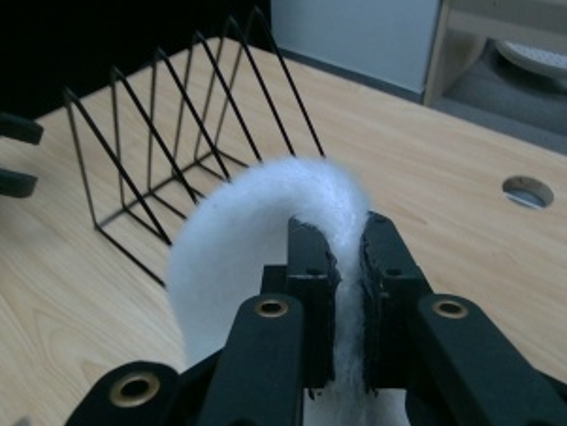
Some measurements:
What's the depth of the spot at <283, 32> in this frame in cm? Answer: 178.8 centimetres
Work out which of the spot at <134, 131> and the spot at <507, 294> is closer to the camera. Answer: the spot at <507, 294>
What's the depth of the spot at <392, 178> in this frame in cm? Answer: 43.1 centimetres
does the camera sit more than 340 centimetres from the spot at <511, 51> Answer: no
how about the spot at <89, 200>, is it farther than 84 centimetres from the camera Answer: no
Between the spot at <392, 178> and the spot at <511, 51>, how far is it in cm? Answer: 155.0 centimetres
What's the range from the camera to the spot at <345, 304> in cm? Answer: 9.1 centimetres
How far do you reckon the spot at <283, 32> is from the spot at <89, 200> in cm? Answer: 160.3 centimetres
